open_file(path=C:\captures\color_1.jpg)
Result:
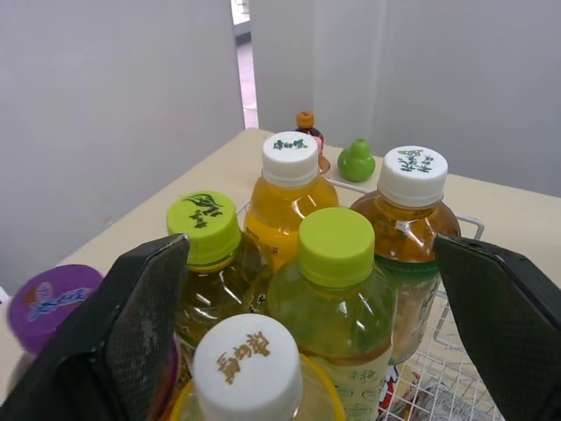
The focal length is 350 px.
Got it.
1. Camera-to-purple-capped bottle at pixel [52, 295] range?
12.4 cm.
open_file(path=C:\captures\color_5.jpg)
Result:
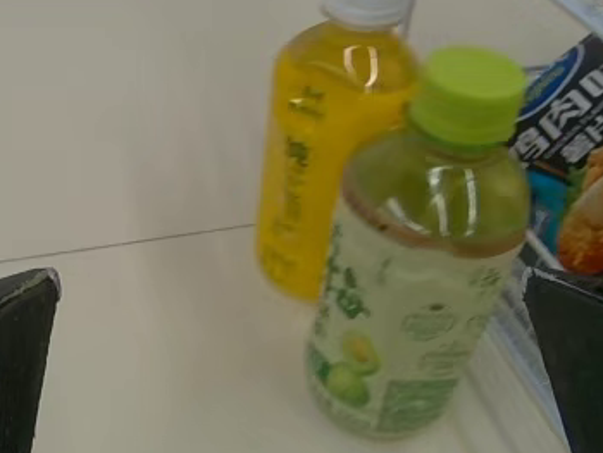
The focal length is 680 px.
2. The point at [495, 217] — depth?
21.1 cm.
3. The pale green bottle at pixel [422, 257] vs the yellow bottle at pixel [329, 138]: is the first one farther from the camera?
Nope.
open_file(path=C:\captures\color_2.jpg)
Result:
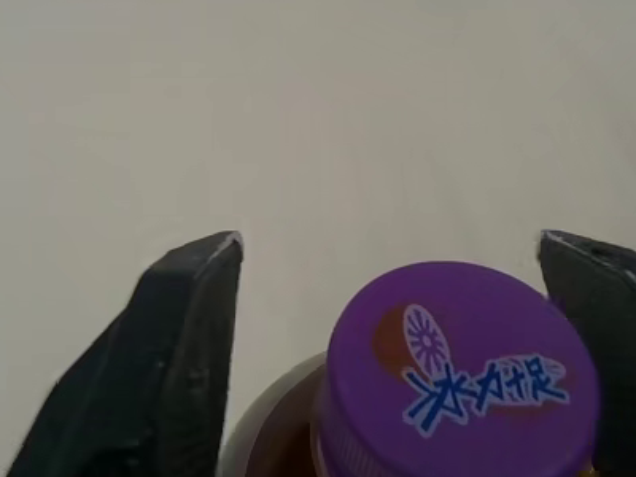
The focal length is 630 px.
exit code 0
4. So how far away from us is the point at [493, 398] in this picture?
6.7 cm.
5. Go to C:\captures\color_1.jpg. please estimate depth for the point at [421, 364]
35.2 cm.
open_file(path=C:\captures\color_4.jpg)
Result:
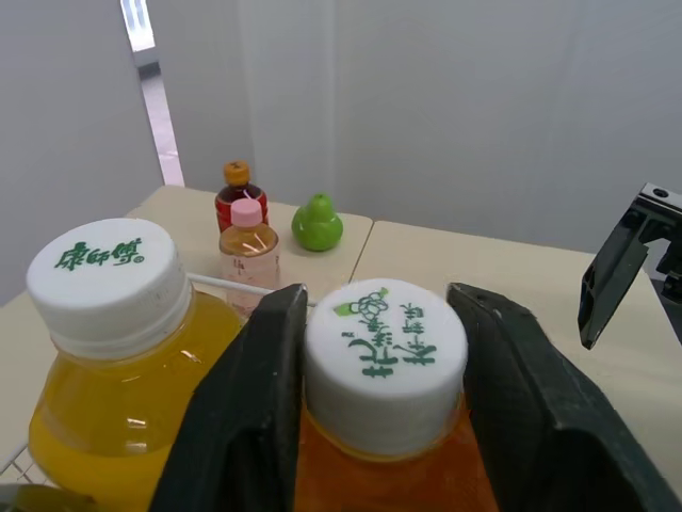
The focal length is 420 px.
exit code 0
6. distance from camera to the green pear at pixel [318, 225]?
56.3 cm.
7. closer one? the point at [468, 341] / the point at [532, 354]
The point at [532, 354].
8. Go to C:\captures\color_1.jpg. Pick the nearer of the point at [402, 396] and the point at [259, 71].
The point at [402, 396].
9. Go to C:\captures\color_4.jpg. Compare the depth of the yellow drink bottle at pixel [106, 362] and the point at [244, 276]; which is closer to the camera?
The yellow drink bottle at pixel [106, 362].
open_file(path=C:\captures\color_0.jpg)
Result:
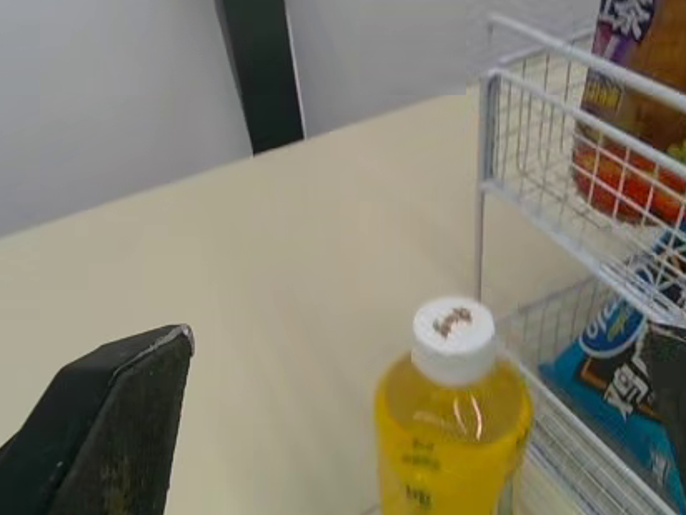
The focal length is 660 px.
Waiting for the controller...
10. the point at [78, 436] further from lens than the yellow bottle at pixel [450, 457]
Nope.
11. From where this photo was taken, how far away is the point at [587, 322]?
40.1 cm.
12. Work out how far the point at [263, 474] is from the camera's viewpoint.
36.7 cm.
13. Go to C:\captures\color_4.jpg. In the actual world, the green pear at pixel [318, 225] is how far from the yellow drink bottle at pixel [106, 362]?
47.5 cm.
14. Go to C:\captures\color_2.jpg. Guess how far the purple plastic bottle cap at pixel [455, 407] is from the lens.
6.6 cm.
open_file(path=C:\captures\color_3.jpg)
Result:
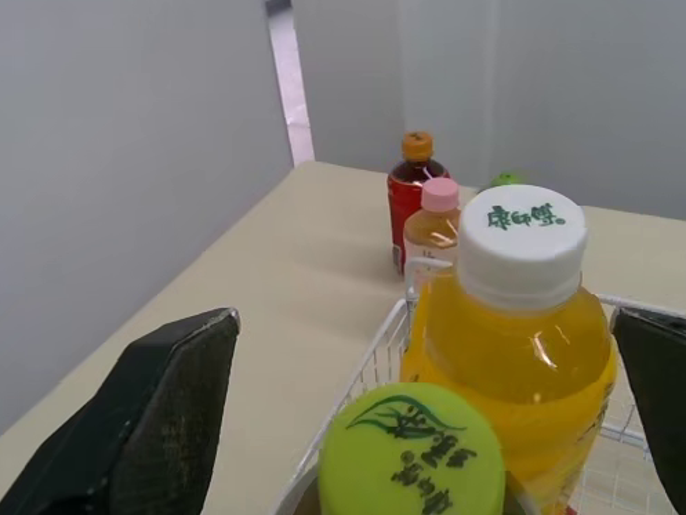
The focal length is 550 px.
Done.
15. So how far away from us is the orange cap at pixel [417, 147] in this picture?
49.8 cm.
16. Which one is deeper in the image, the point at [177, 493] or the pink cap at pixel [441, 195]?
The pink cap at pixel [441, 195].
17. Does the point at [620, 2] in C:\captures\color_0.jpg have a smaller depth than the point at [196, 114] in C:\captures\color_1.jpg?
Yep.
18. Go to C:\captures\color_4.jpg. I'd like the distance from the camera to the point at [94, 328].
8.5 cm.
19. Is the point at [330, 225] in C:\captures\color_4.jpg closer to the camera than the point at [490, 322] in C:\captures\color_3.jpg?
Nope.
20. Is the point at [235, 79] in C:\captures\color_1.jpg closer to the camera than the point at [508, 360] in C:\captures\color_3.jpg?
Nope.
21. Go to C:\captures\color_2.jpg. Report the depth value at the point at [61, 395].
6.6 cm.
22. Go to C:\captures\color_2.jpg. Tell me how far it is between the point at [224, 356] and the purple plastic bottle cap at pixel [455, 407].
3.5 cm.
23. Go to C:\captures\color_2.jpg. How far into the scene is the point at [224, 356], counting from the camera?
8.8 cm.
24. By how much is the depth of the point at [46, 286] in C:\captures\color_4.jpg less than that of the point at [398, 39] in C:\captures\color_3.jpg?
73.2 cm.
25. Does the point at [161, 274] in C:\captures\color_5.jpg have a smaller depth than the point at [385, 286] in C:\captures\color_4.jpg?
Nope.
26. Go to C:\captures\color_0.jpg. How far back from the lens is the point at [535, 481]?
34.1 cm.
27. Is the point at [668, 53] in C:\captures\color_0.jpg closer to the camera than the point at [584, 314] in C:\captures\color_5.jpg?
Nope.
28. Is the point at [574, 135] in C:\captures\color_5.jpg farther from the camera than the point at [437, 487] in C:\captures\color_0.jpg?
Yep.
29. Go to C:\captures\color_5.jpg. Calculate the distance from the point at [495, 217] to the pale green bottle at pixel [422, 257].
2.5 cm.
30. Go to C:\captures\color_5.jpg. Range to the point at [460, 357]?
24.8 cm.
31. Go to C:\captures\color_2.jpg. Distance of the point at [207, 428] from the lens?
7.8 cm.
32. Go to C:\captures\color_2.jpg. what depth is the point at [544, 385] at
6.8 cm.
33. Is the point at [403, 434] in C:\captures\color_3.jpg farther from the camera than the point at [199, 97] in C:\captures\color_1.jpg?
Nope.
